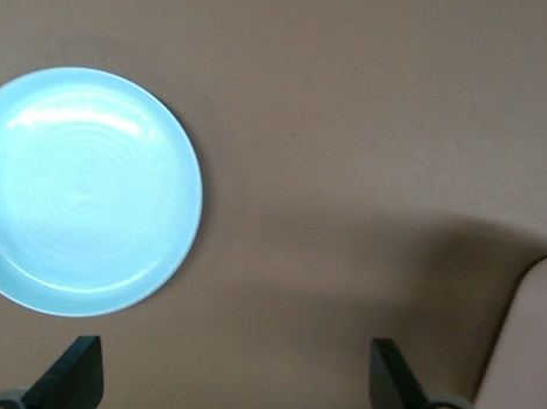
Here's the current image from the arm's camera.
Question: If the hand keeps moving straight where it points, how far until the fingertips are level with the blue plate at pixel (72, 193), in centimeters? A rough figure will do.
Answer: 19 cm from the fingertips.

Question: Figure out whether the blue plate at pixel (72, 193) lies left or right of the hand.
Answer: Left, as far as I can tell.

